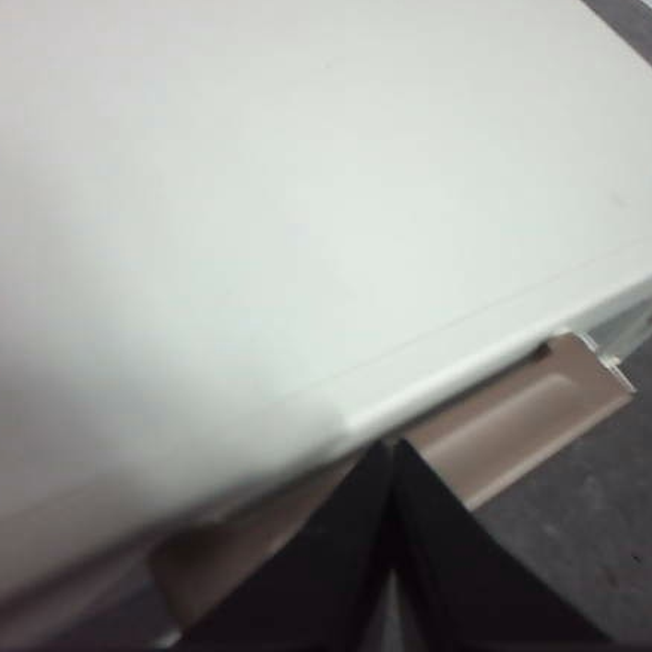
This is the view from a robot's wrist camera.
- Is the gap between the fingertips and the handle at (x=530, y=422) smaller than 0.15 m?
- Yes
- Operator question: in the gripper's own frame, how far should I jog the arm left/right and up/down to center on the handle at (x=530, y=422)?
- Right 0.036 m; down 0.025 m
